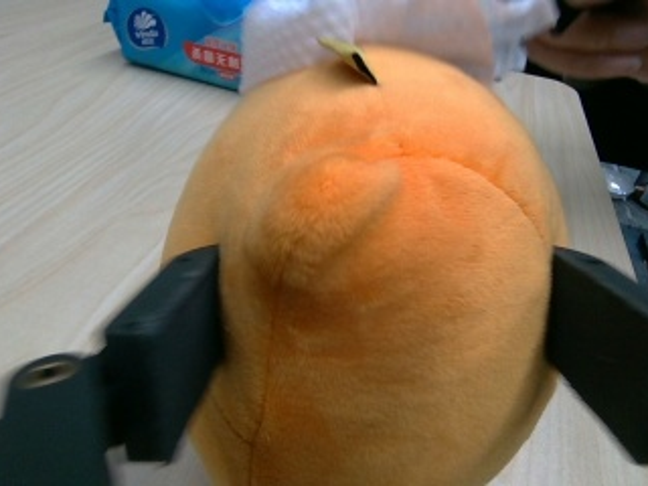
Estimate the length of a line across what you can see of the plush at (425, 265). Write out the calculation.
True size ≈ 6.3 cm
Endpoints: (221, 265), (549, 265)
Size in pixels = 549 − 221 = 328 px
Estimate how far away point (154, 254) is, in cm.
20.0
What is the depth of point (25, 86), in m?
0.304
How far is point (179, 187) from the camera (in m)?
0.238
